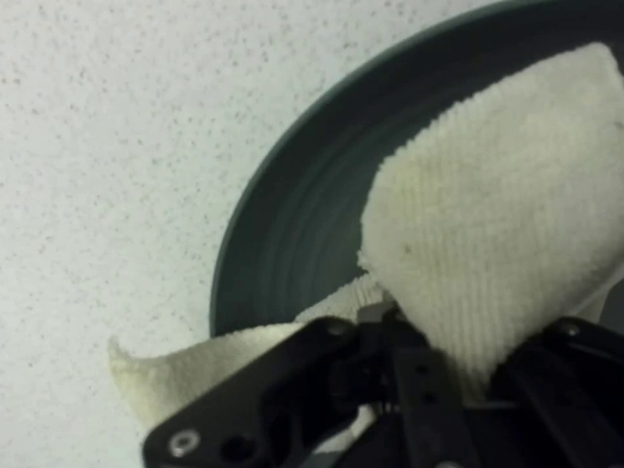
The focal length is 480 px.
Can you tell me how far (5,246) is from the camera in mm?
246

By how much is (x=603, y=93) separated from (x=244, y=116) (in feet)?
0.412

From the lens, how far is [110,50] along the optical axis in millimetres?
194

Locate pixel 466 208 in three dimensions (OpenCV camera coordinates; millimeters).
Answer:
(38, -6, 117)

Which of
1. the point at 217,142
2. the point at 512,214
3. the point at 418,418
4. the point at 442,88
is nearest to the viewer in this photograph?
the point at 418,418

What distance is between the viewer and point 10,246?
24.6cm

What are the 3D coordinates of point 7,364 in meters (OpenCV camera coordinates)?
(-0.174, 0.075, 0.279)

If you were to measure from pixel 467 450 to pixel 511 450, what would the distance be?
0.017 metres

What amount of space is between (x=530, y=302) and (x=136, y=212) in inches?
6.83

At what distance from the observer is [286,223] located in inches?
7.44

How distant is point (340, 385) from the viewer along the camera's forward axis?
0.120 m

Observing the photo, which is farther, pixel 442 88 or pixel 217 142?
pixel 217 142

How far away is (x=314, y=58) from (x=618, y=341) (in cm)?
13.4

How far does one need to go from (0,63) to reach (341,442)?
0.207 metres

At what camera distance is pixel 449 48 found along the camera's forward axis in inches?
5.61

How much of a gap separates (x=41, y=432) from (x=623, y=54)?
348mm

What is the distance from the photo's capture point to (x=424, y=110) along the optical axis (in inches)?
6.52

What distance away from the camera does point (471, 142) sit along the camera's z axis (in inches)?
4.69

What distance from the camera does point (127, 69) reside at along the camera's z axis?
19.6 cm

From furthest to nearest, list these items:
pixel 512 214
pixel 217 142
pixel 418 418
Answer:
pixel 217 142, pixel 512 214, pixel 418 418

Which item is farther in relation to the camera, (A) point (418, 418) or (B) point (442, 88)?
(B) point (442, 88)

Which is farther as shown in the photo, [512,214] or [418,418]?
[512,214]

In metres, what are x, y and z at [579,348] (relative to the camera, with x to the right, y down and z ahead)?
(0.064, 0.027, 0.111)
